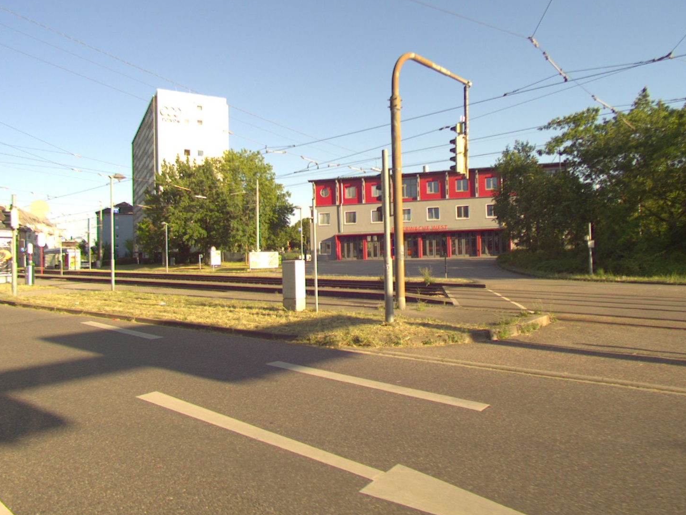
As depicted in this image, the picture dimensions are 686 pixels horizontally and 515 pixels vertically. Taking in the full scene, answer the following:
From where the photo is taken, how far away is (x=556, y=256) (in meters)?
36.9

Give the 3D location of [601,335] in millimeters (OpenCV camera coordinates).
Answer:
(4540, 1332, 8570)

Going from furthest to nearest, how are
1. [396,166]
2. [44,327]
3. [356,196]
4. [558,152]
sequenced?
[356,196]
[558,152]
[396,166]
[44,327]

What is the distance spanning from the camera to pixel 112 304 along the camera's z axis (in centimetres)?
1379

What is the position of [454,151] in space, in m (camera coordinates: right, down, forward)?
(3.40, -3.15, 14.58)

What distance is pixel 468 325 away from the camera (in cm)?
891

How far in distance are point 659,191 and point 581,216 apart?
5.20 m

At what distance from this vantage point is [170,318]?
10.2 meters

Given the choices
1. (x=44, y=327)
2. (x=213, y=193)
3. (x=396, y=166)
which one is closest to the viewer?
(x=44, y=327)

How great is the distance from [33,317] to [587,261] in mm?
33579

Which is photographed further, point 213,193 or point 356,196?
point 356,196

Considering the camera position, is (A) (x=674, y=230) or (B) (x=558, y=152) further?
(B) (x=558, y=152)

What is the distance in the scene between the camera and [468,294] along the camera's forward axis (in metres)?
17.7

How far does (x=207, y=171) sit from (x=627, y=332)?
212 ft

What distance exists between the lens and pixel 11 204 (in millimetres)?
15395

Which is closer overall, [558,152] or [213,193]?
[558,152]

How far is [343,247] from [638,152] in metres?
44.5

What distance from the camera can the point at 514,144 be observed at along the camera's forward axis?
4889cm

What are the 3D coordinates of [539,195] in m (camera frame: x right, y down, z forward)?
(16.71, -5.18, 40.94)

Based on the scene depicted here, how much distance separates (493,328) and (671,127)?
28617 millimetres

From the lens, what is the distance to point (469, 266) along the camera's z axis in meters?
49.2

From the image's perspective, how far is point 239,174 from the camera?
75.6 metres

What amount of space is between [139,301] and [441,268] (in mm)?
36860
